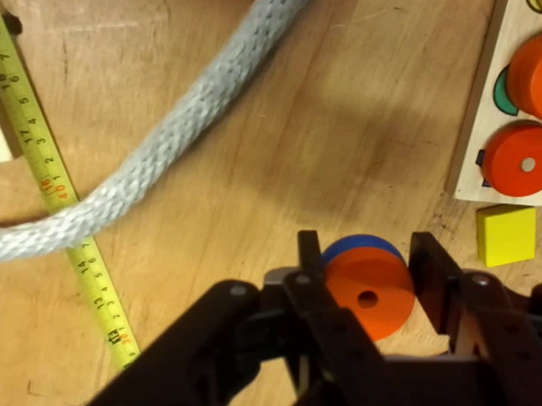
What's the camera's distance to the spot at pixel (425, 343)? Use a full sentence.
The spot at pixel (425, 343) sits 0.285 meters from the camera.
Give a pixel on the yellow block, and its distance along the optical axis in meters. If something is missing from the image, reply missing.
(507, 236), 0.237 meters
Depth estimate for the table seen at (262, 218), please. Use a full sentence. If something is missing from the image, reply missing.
The distance from the camera to the table seen at (262, 218) is 0.242 meters.
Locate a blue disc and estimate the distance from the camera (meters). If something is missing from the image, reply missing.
(361, 243), 0.167 meters
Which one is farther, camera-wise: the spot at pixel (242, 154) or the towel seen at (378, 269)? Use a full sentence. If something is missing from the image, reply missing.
missing
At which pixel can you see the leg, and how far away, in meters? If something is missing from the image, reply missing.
missing
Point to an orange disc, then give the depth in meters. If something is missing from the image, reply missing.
(369, 301), 0.163 meters
